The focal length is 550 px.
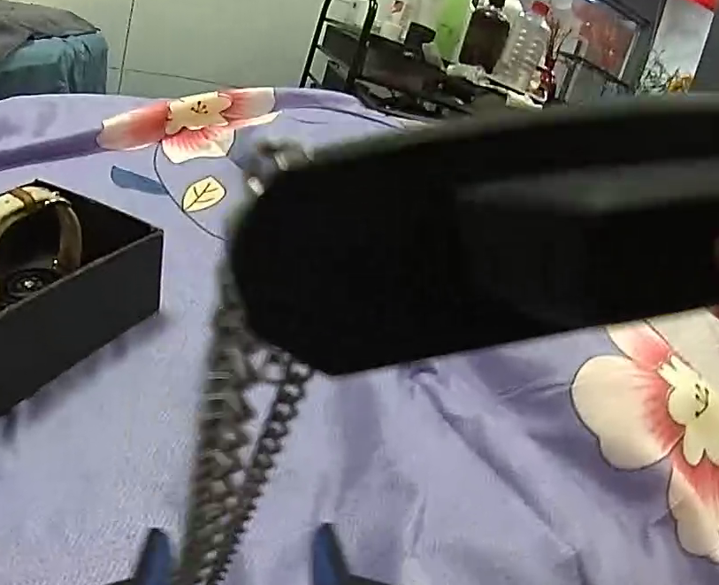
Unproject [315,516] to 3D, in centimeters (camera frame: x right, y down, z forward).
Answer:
(-1.3, 7.3, 16.7)

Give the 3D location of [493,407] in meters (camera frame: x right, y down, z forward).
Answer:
(0.061, 0.048, 0.233)

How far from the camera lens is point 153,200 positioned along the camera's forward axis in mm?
333

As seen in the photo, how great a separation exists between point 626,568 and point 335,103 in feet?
1.499

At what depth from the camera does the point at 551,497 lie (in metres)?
0.188

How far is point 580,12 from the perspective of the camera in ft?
12.650

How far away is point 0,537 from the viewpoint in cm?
12.5

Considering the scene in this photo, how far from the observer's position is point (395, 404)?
0.718ft

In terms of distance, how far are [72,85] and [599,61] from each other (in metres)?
4.372

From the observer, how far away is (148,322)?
23.5cm

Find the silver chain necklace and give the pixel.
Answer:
(235, 441)

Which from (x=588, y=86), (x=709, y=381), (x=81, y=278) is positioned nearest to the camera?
(x=81, y=278)

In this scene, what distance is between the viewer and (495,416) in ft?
0.747

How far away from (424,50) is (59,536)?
2.682 feet

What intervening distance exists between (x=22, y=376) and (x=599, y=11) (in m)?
4.907

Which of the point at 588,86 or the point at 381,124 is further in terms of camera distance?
the point at 588,86

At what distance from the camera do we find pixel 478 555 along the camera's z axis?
0.161m

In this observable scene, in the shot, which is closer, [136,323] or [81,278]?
[81,278]
